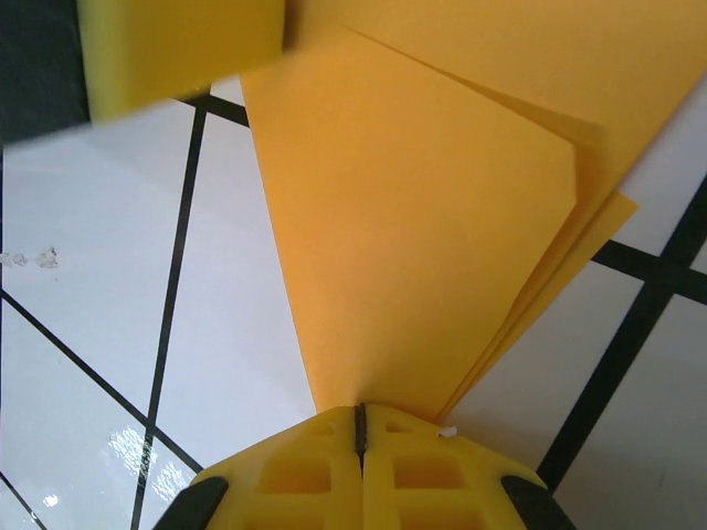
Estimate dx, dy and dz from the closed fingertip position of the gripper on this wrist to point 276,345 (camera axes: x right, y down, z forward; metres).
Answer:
(-0.020, -0.016, 0.011)

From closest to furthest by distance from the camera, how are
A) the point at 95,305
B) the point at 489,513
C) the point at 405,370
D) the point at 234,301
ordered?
the point at 489,513 → the point at 405,370 → the point at 234,301 → the point at 95,305

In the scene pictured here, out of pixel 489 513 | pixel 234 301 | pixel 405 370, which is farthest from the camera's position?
pixel 234 301

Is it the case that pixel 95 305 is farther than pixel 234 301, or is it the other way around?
pixel 95 305

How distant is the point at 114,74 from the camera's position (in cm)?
5.7

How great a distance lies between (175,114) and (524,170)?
85 millimetres

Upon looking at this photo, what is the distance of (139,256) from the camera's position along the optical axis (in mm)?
126

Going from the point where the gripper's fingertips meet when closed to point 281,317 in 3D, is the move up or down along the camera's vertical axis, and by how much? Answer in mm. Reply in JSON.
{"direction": "up", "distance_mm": 23}

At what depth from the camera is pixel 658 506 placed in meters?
0.068

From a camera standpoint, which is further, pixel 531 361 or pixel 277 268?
pixel 277 268

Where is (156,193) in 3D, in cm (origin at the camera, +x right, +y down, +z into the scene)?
(-5.3, -2.1, 11.7)

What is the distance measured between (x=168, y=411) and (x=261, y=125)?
0.090 metres

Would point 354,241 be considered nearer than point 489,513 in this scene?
No

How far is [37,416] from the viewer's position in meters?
0.179

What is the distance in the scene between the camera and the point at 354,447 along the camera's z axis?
7.1cm

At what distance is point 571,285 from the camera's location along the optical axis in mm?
70

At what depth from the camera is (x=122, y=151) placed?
0.400 ft

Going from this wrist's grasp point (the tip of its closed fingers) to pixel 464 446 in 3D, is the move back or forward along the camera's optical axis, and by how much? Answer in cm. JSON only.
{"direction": "back", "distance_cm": 2.2}

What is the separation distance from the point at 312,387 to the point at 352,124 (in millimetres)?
58

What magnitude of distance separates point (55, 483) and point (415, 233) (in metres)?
0.194

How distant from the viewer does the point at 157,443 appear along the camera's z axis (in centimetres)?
13.7

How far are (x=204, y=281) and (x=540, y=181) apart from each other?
0.083 m

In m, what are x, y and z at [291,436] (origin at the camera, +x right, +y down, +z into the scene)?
(-0.011, 0.029, 0.075)

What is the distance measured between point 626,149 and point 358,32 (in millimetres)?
49

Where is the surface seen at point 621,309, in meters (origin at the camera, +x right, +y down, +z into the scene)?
(0.041, 0.006, 0.067)

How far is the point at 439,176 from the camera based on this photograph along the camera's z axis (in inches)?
2.98

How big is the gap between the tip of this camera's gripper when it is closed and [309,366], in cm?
1.8
